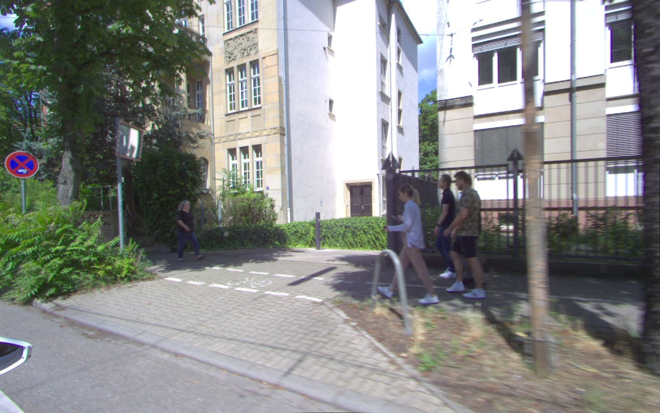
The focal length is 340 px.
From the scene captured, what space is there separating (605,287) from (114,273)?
894 centimetres

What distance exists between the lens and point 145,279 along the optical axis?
23.5ft

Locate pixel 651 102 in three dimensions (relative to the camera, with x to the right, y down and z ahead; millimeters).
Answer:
(2292, -753, 2407)

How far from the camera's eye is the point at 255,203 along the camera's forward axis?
15722 mm

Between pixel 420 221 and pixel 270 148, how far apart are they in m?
12.9

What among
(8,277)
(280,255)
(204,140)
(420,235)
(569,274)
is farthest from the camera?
(204,140)

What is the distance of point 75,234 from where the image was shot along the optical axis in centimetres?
696

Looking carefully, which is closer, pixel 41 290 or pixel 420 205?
pixel 420 205

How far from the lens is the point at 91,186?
1551 centimetres

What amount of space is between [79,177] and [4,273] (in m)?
2.25

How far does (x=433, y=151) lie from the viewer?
28574 mm

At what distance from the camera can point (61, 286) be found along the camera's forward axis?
6.17 m

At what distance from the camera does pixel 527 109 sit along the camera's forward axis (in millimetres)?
2556

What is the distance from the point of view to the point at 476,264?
191 inches

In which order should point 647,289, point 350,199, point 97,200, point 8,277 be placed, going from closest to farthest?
point 647,289, point 8,277, point 97,200, point 350,199

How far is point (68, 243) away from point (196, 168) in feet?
15.7

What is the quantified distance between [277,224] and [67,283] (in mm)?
7543

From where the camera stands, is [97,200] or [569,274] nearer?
[569,274]

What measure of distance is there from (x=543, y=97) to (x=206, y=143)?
17599mm

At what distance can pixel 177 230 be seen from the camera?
918 centimetres

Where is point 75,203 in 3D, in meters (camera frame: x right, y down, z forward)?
(-5.27, -0.18, 6.96)

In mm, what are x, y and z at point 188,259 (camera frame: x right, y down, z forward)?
(-4070, 1278, 9673)

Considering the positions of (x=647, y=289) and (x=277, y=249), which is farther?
(x=277, y=249)
